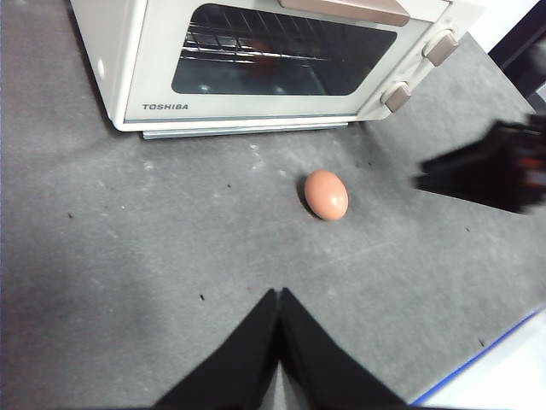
The egg near <327, 196>: nearer than 0.4 m to the end effector's fingertips?
Answer:
Yes
